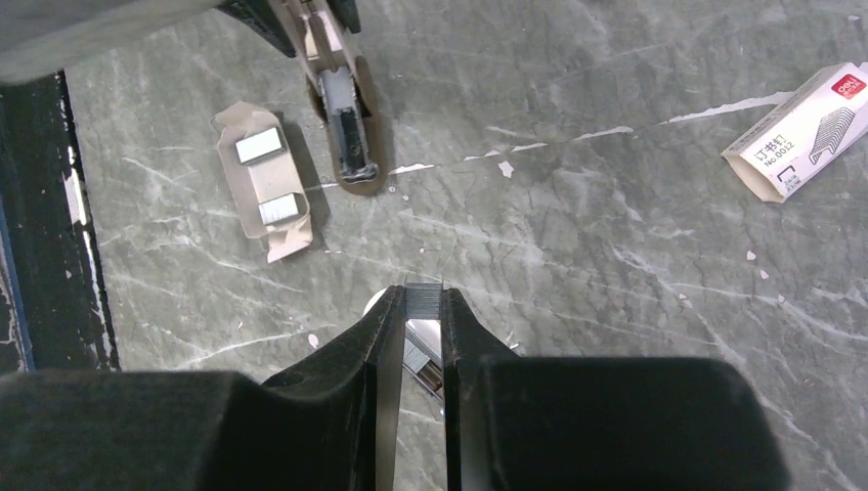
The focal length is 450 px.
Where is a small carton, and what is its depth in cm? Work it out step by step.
Position in the image: (815, 125)
Endpoints: (784, 102), (831, 159)
Span in pixels = √((831 − 784)² + (159 − 102)²) = 74 px
Actual span ≈ 3.0 cm
Depth = focal length × actual span / span in pixels = 450 × 3.0 / 74 = 18.2 cm
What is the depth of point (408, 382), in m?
0.243
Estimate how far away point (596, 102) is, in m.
0.215
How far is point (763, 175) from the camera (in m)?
0.191
